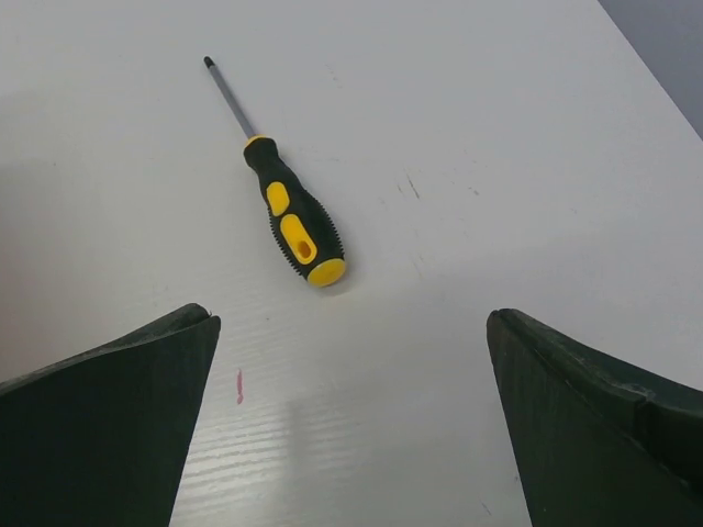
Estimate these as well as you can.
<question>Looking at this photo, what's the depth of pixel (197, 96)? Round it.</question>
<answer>12 in.</answer>
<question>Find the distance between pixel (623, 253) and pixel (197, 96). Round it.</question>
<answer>Just about 11 in.</answer>
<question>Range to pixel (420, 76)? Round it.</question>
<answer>It's about 12 in away.</answer>
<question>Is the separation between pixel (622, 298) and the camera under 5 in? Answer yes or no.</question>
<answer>No.</answer>
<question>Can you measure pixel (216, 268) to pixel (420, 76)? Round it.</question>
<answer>My estimate is 7 in.</answer>
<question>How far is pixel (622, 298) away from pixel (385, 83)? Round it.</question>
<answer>Estimated: 8 in.</answer>
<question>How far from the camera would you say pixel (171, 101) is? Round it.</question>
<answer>I'd say 12 in.</answer>
